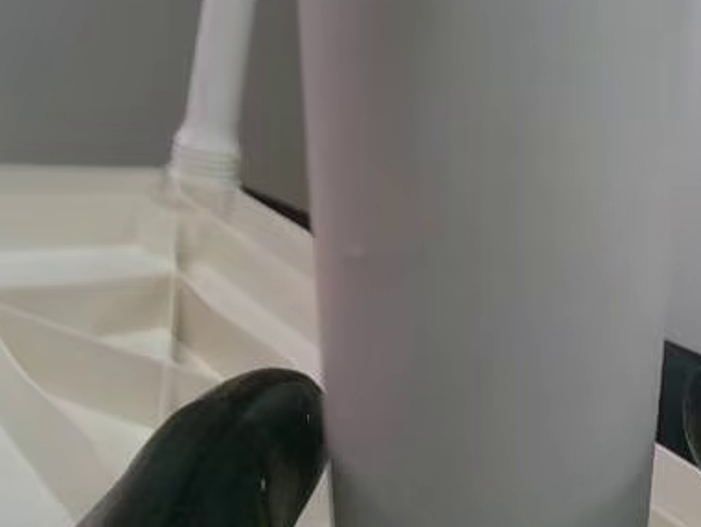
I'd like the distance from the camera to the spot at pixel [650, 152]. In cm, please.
~7.3 cm
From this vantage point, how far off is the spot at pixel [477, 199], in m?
~0.070 m
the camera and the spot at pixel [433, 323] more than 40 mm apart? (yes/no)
Yes
